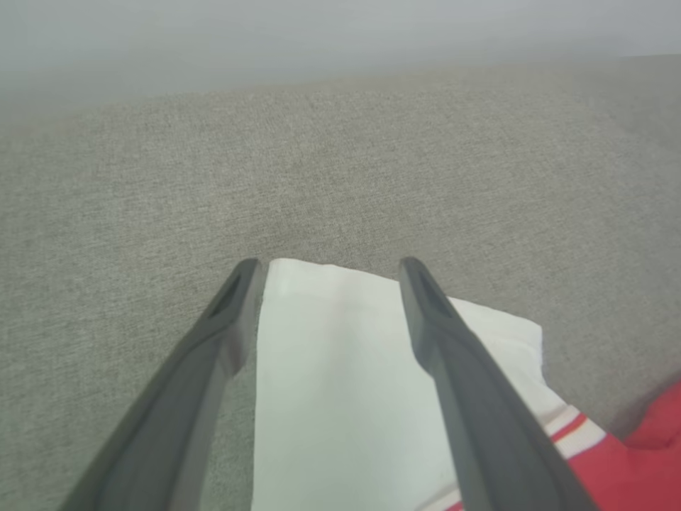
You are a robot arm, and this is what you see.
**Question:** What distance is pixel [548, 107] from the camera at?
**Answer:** 27.6 cm

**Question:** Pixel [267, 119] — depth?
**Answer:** 22.6 cm

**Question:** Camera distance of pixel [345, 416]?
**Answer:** 15.6 cm

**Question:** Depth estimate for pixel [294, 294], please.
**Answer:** 17.4 cm

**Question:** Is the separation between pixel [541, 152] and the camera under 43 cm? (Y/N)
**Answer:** Y

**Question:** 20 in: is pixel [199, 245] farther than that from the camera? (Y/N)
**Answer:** N

